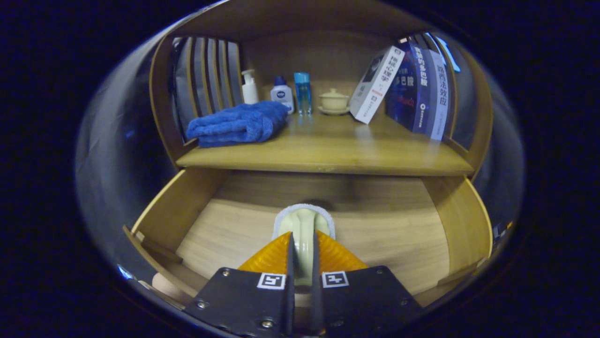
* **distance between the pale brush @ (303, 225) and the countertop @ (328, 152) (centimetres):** 11.1
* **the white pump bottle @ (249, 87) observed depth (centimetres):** 34.6
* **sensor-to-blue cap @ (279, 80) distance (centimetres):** 33.5
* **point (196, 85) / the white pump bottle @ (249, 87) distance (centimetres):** 16.4
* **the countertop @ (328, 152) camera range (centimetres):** 19.6
